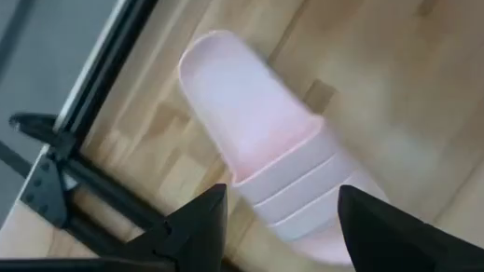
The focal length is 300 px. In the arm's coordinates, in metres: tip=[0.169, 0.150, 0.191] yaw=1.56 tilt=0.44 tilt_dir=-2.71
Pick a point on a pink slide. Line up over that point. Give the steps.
Pink slide: pixel (289, 163)
Where the gripper would land: (304, 175)
Error right in the picture ≈ -0.013 m
Error up in the picture ≈ 0.010 m
Picture right, in the arm's axes = (cos(yaw), sin(yaw)) = (cos(1.56), sin(1.56)) = (0.011, 1.000)
Picture up, in the arm's axes = (-sin(yaw), cos(yaw)) = (-1.000, 0.011)
Move = error right × picture right + error up × picture up = -0.013 × (0.011, 1.000) + 0.010 × (-1.000, 0.011) = (-0.010, -0.013) m
Target = tip + move = (0.169, 0.150) + (-0.010, -0.013) = (0.159, 0.137) m
Length of the move = √((-0.010)² + (-0.013)²) = 0.016 m
Lined up to begin with (within 0.02 m)? 0.016 < 0.02, so yes
